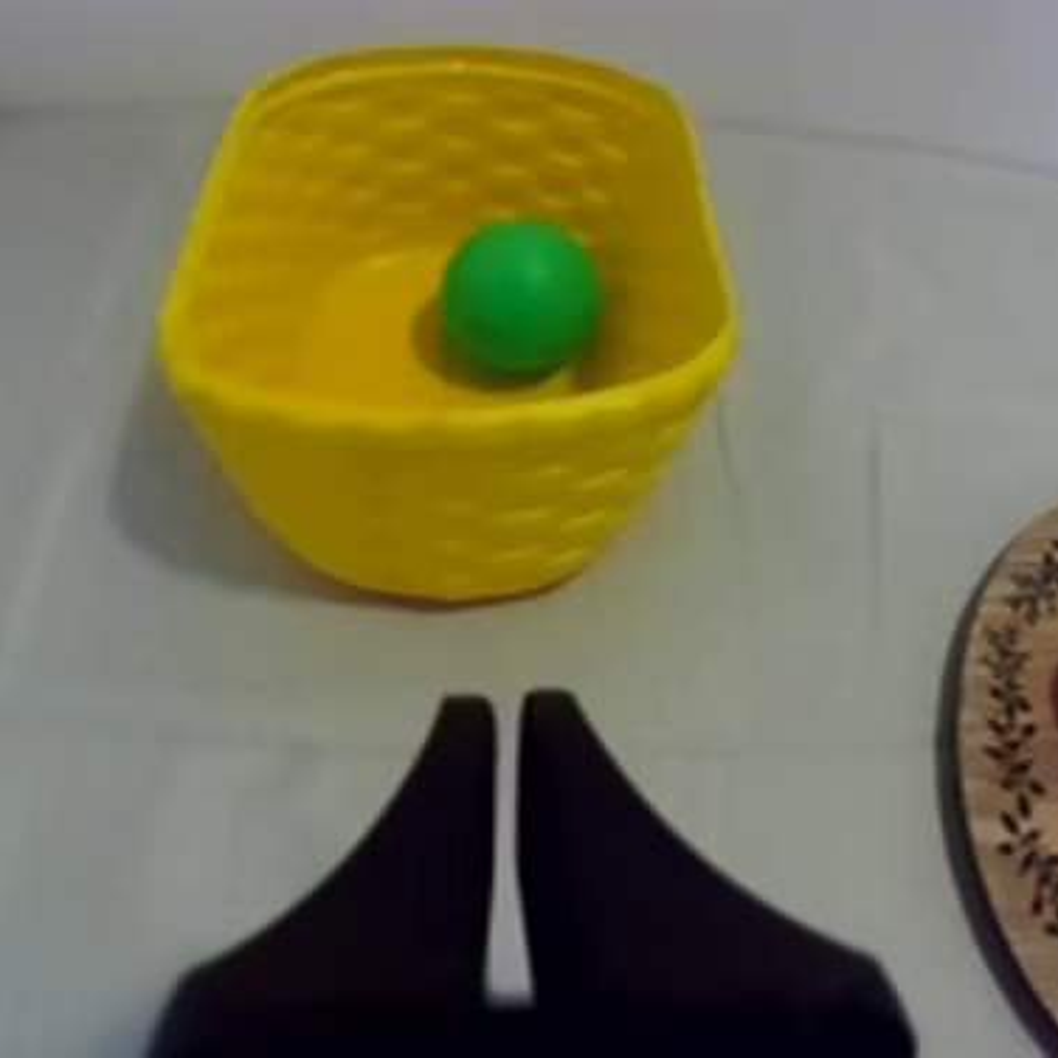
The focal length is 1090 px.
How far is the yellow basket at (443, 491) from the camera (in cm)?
36.2
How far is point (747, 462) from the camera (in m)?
0.464
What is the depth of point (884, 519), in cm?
44.3
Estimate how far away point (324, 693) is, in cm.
39.7
